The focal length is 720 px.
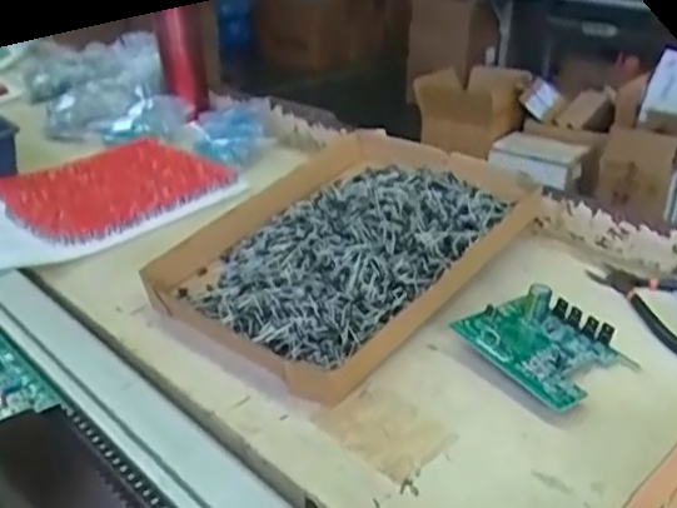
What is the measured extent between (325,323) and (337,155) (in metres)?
0.273

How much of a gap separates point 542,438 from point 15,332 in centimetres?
44.2

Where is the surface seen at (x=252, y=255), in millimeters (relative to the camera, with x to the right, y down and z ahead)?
(-81, 2, 672)

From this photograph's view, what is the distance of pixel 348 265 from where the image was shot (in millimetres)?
634

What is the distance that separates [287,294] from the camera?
0.600 m

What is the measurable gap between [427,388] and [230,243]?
28.8 cm

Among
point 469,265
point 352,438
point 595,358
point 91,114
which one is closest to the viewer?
point 352,438

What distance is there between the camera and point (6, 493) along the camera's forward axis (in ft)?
1.821

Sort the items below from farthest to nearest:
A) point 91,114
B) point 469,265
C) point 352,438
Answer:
point 91,114 > point 469,265 > point 352,438

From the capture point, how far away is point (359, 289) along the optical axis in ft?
1.984

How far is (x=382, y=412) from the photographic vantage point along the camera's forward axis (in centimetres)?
51.8

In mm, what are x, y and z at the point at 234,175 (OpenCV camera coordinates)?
(-129, -97, 894)

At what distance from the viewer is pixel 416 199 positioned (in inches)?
27.32

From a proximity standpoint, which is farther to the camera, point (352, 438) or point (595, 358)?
point (595, 358)

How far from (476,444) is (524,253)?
277 millimetres

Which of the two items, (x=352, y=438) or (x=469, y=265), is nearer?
(x=352, y=438)

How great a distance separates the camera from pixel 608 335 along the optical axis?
55.0 centimetres

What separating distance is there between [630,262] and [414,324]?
0.235 meters

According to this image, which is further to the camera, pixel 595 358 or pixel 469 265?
pixel 469 265

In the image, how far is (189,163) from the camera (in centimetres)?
89.4

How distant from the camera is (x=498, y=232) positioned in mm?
641

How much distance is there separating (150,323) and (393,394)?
240mm

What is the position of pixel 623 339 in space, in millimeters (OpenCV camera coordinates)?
(217, 65, 545)
